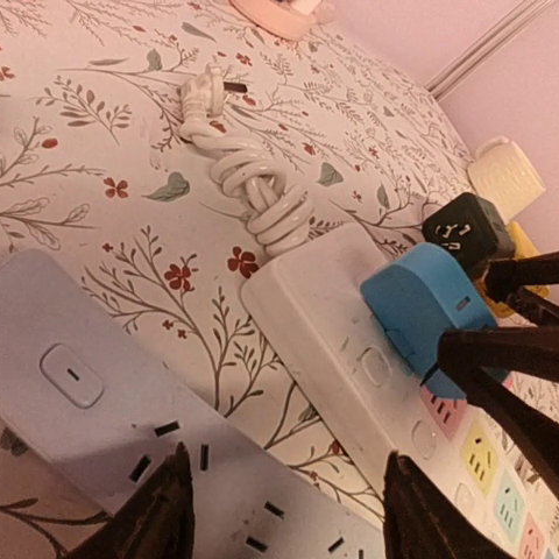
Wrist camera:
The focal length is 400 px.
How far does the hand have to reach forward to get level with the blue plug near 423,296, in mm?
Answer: 64 mm
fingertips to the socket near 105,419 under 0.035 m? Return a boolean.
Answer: False
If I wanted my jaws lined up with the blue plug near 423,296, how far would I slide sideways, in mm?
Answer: Right 51 mm
